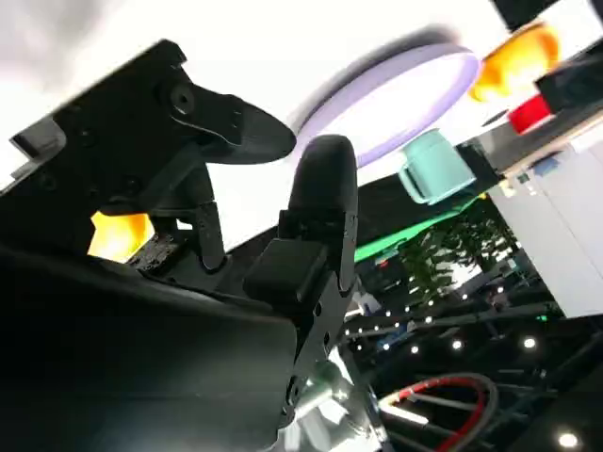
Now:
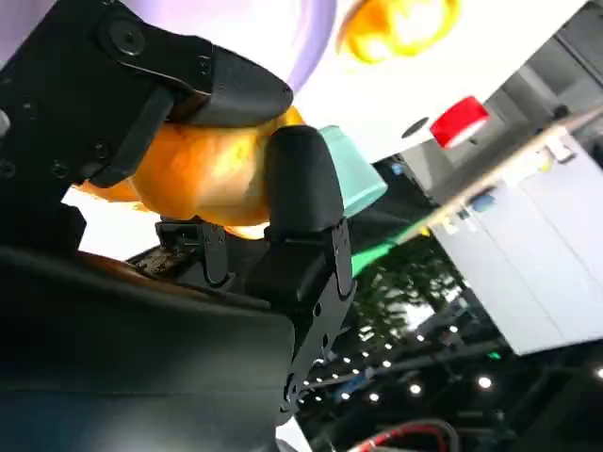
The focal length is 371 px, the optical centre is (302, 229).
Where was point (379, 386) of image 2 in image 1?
[419, 340]
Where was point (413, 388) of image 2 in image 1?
[454, 344]
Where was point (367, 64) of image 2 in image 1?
[479, 102]
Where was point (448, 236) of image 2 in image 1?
[505, 199]
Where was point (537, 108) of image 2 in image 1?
out of view
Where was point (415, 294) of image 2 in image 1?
[463, 253]
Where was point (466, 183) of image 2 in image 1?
[532, 149]
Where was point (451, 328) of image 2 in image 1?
[498, 288]
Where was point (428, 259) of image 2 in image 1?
[480, 220]
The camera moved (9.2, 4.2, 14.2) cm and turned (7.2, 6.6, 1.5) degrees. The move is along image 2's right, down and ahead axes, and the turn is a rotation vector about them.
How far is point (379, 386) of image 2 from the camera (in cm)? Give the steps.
Same point in image 1: (419, 340)
Lens distortion: small
Without the rotation = (419, 340) rotated by (-7.2, -6.6, -1.5) degrees = (381, 386)
Disparity in x = 381 - 379 = 2 px, too small to triangulate
Depth by eye ≈ 496.4 cm
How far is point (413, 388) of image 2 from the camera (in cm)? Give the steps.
Same point in image 1: (454, 344)
Lens distortion: small
Without the rotation = (454, 344) rotated by (-7.2, -6.6, -1.5) degrees = (415, 388)
Disparity in x = 415 - 413 = 2 px, too small to triangulate
Depth by eye ≈ 473.1 cm
